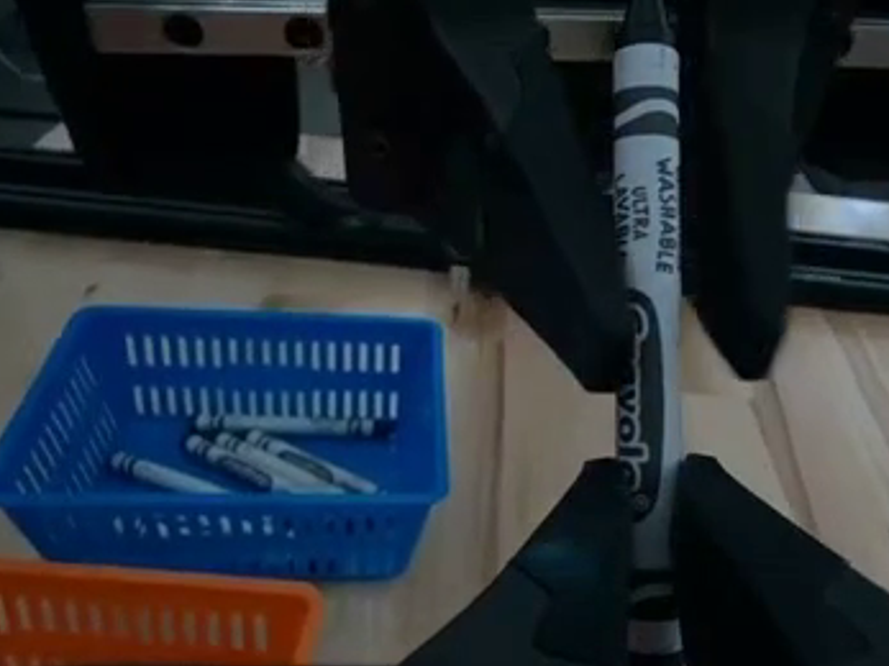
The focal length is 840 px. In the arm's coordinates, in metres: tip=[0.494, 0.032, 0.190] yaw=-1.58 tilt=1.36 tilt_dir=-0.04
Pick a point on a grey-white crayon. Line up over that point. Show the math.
Grey-white crayon: pixel (644, 336)
Where the gripper would land: (644, 492)
Offset right in the picture ≈ -0.004 m
Offset up in the picture ≈ 0.005 m
Picture right, in the arm's axes = (cos(yaw), sin(yaw)) = (cos(-1.58), sin(-1.58)) = (-0.009, -1.000)
Picture up, in the arm's axes = (-sin(yaw), cos(yaw)) = (1.000, -0.009)
Move = offset right · picture right + offset up · picture up = -0.004 · (-0.009, -1.000) + 0.005 · (1.000, -0.009) = (0.005, 0.004) m
Target = tip + move = (0.494, 0.032) + (0.005, 0.004) = (0.499, 0.036) m
Distance to move = √(0.005² + 0.004²) = 0.006 m
Lined up to begin with (within 0.02 m)? 0.006 < 0.02, so yes
